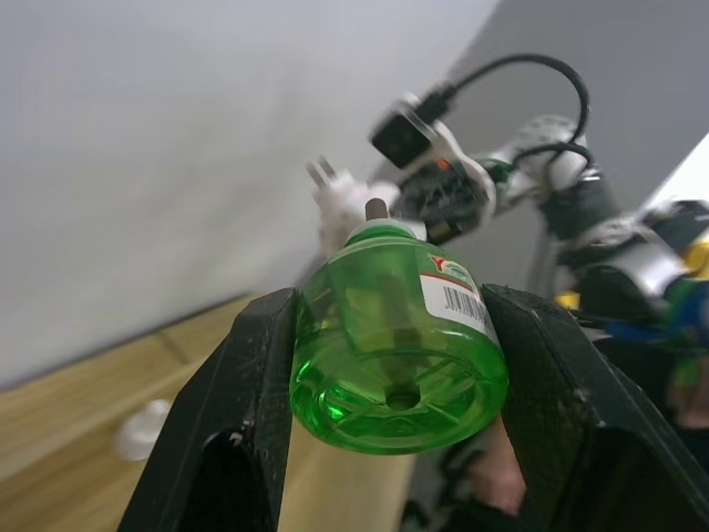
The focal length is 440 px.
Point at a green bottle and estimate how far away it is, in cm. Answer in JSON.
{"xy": [400, 371], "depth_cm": 7.9}
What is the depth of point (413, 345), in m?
0.073
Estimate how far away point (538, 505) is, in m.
0.070
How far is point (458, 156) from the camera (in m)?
0.305
